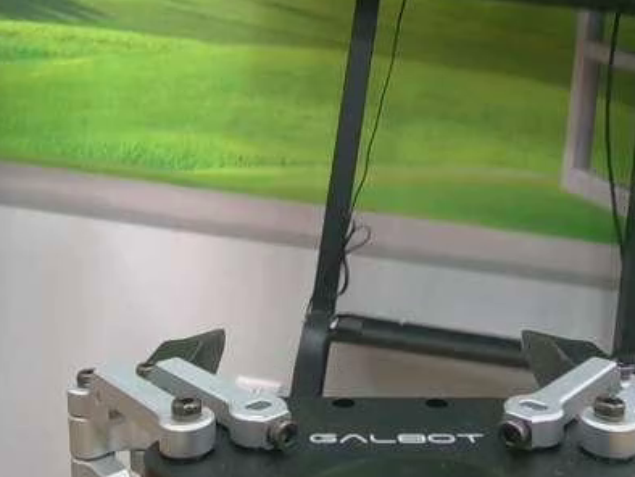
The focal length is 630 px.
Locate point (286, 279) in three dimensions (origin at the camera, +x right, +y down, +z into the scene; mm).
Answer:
(-59, 77, 1210)

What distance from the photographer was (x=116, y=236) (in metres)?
1.230

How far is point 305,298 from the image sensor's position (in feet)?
3.960

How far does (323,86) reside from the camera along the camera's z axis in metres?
1.209

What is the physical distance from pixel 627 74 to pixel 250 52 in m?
0.733

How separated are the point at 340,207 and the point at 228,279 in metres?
0.285

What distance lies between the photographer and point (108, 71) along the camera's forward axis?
4.050 feet

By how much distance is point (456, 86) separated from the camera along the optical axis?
47.00 inches

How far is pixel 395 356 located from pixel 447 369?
99 mm

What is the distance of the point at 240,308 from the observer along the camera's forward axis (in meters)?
1.214

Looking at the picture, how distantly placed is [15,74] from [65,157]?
195 mm

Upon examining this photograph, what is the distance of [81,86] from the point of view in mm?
1237

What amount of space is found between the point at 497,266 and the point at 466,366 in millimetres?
195

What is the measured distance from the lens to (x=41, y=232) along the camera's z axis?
1.238m

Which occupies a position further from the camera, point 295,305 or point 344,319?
point 295,305

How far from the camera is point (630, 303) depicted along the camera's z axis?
3.401 feet

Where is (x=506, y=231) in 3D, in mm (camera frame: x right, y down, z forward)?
(359, -14, 1186)

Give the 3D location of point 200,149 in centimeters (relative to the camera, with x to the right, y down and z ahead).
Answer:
(-22.5, -17.3, 122.2)

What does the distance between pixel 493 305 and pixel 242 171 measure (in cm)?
54.1

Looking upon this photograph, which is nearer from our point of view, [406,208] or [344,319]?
[344,319]
